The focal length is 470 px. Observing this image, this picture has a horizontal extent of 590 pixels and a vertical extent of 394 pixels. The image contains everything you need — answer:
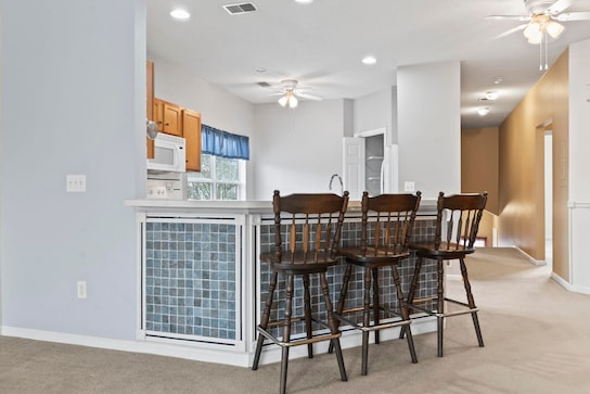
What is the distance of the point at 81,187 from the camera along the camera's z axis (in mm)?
3241

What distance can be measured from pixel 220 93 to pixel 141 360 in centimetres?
528

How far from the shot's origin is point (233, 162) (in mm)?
8148

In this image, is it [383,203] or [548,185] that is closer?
[383,203]

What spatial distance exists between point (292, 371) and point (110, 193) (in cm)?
166

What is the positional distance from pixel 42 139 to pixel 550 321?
161 inches

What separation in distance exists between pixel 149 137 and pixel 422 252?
2.15 m

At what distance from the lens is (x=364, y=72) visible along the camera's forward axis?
20.9ft

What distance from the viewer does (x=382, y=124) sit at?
747cm

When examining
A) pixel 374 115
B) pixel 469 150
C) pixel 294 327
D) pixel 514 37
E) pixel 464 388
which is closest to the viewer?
pixel 464 388

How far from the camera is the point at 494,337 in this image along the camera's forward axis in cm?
329

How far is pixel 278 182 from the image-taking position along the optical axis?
851cm

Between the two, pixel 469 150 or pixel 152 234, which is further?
pixel 469 150

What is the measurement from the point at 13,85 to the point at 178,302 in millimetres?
1994

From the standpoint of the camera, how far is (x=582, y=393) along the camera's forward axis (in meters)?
2.33

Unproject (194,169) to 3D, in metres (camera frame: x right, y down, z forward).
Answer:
(-1.24, -0.33, 5.86)

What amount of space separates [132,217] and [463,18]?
133 inches

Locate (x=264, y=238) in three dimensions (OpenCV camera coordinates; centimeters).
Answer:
(-18, 25, 280)

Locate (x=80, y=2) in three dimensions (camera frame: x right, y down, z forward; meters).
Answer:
(-1.45, -1.32, 3.26)

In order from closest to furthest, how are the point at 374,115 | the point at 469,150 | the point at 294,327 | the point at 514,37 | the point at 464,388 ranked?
1. the point at 464,388
2. the point at 294,327
3. the point at 514,37
4. the point at 374,115
5. the point at 469,150

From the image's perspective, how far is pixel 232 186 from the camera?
8111 mm

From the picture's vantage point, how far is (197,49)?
5.45 m

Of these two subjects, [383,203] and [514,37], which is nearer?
[383,203]
